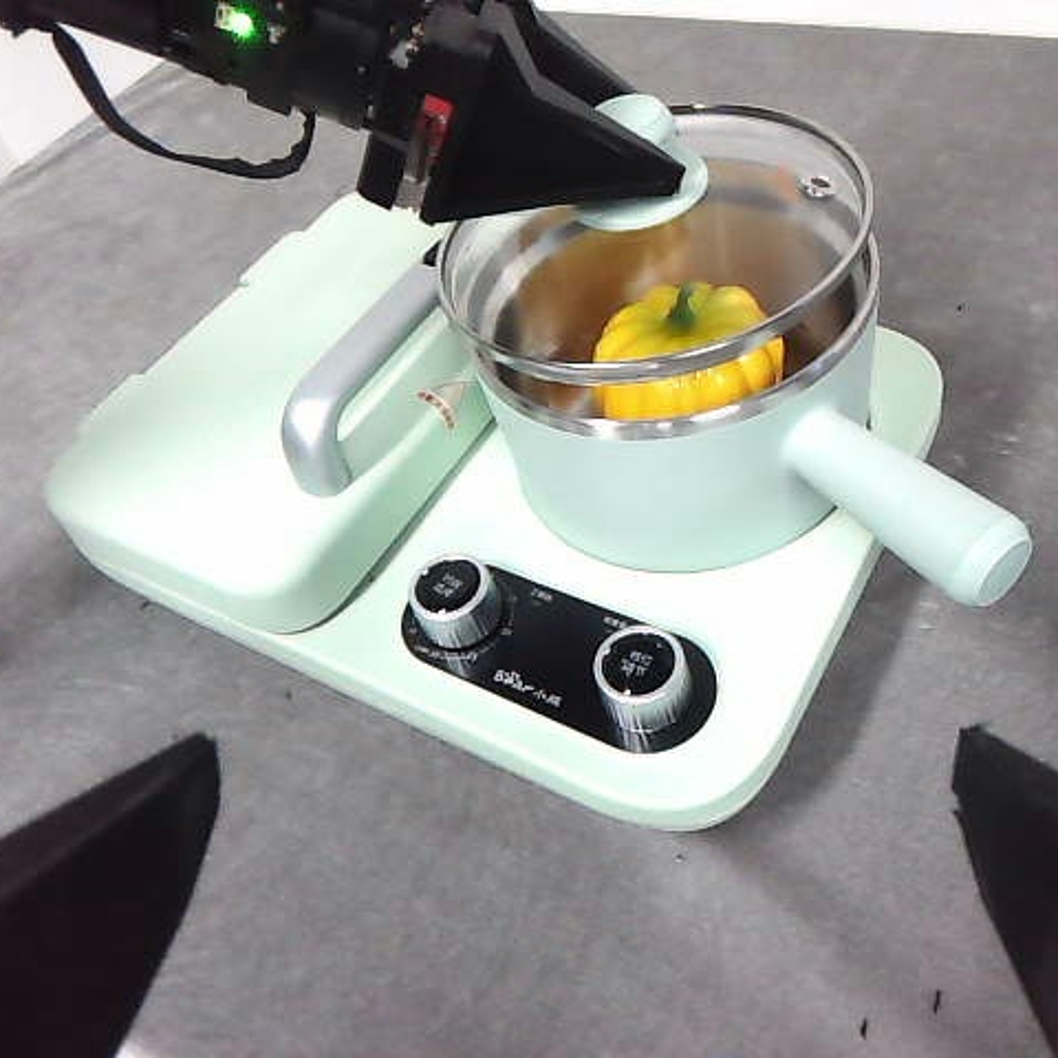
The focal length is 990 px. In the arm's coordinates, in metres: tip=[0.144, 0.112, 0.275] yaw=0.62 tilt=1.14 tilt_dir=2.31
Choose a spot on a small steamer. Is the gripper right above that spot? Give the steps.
Small steamer: at (686, 472)
Going straight down, the gripper lands: below the image
Offset right in the image: about 0.001 m
Offset up in the image: about 0.189 m
Image right, in the arm's axes = (cos(yaw), sin(yaw)) = (cos(0.62), sin(0.62)) = (0.814, 0.581)
Image up, in the arm's axes = (-sin(yaw), cos(yaw)) = (-0.581, 0.814)
Move = offset right * image right + offset up * image up = 0.001 * (0.814, 0.581) + 0.189 * (-0.581, 0.814) = (-0.109, 0.154) m
Target = tip + move = (0.144, 0.112) + (-0.109, 0.154) = (0.035, 0.266) m
Length of the move = sqrt((-0.109)^2 + 0.154^2) = 0.189 m
Lined up (within 0.02 m)? 0.189 >= 0.02, so no
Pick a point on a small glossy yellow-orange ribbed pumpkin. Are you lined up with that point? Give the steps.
Small glossy yellow-orange ribbed pumpkin: at (739, 382)
Going straight down, the gripper lands: below the image
Offset right in the image: about 0.025 m
Offset up in the image: about 0.206 m
Image right, in the arm's axes = (cos(yaw), sin(yaw)) = (cos(0.62), sin(0.62)) = (0.814, 0.581)
Image up, in the arm's axes = (-sin(yaw), cos(yaw)) = (-0.581, 0.814)
Move = offset right * image right + offset up * image up = 0.025 * (0.814, 0.581) + 0.206 * (-0.581, 0.814) = (-0.099, 0.182) m
Target = tip + move = (0.144, 0.112) + (-0.099, 0.182) = (0.045, 0.294) m
Length of the move = sqrt((-0.099)^2 + 0.182^2) = 0.207 m
Lined up (within 0.02 m)? 0.207 >= 0.02, so no
